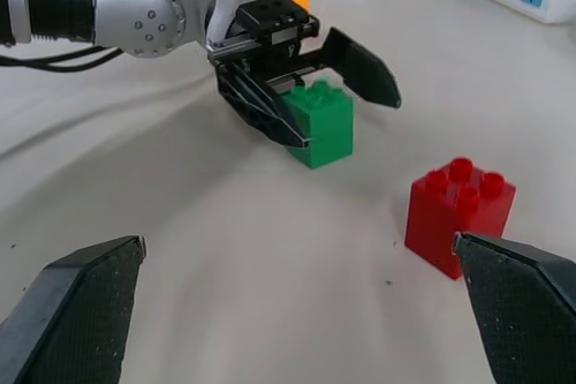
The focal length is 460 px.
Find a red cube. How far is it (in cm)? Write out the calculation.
Pixel: (456, 197)
Opposite edges: (423, 258), (483, 172)
Size in pixels = sqrt((483 - 423)^2 + (258 - 172)^2) = 105 px
Real size: about 4.7 cm
Depth = focal length * real size / size in pixels = 460 * 4.7 / 105 = 20.6 cm
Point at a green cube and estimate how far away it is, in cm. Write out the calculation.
Pixel: (321, 107)
Opposite edges: (316, 81), (323, 164)
Size in pixels = sqrt((323 - 316)^2 + (164 - 81)^2) = 83 px
Real size: about 5.0 cm
Depth = focal length * real size / size in pixels = 460 * 5.0 / 83 = 27.7 cm
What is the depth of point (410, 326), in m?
0.19
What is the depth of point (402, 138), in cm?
30.3
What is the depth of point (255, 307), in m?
0.20
